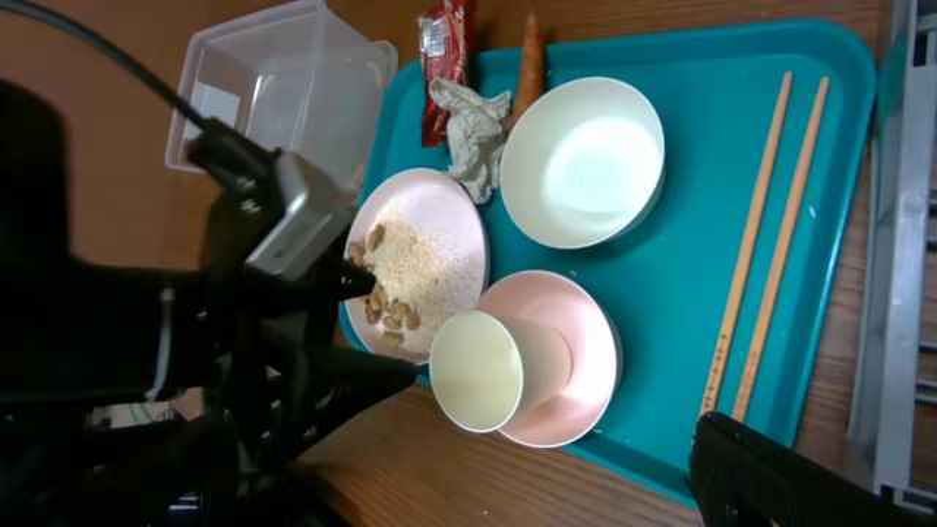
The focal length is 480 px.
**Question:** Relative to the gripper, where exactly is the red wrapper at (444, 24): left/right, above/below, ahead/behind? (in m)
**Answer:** left 0.021 meters, up 0.089 meters, forward 0.411 meters

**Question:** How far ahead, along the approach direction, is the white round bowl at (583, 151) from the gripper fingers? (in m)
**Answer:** 0.288 meters

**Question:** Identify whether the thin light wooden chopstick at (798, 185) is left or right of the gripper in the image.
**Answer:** right

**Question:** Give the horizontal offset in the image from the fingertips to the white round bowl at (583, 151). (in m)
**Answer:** right 0.088 meters

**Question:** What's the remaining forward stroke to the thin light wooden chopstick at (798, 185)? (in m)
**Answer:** 0.203 meters

